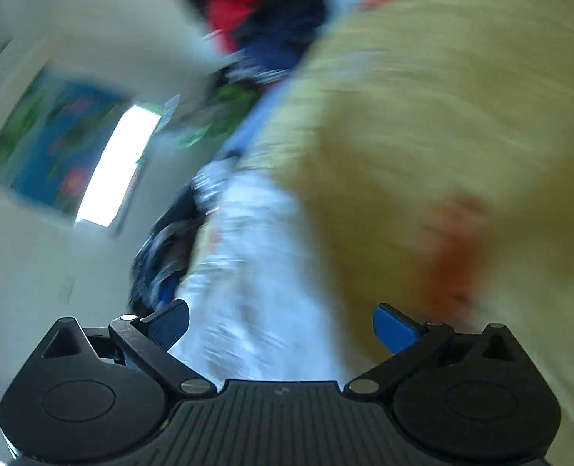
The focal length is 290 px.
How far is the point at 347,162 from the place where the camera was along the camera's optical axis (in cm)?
27.6

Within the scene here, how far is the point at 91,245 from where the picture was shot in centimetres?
182.7

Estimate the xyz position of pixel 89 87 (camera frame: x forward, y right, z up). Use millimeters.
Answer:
(1865, -1752, 1314)

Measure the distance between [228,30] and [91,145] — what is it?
1.516 metres

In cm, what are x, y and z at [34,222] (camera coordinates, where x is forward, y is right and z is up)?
(158.0, -195.8, 9.3)

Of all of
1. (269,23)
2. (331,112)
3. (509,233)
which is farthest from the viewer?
(269,23)

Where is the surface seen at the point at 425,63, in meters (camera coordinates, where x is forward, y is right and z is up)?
(0.209, 0.129, 0.157)

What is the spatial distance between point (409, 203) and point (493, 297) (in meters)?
0.094

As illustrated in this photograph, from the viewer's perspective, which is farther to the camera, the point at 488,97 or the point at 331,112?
the point at 331,112

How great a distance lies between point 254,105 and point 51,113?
180.4cm

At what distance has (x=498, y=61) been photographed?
13.7 cm

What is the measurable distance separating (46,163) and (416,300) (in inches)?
101.51

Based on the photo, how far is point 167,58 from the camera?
216.7 cm

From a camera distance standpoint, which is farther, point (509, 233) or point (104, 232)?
point (104, 232)

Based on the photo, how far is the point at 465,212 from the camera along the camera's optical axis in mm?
150

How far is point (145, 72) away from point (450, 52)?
110.06 inches

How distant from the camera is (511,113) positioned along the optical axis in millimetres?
128

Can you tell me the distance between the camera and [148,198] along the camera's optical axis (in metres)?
2.090

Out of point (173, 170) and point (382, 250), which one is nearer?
point (382, 250)

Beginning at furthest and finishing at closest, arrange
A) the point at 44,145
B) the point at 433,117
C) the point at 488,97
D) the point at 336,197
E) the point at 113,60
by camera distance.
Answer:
the point at 113,60, the point at 44,145, the point at 336,197, the point at 433,117, the point at 488,97

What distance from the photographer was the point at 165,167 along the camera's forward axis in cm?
217.8

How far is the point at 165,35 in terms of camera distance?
6.172ft

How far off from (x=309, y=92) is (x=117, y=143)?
2218 millimetres
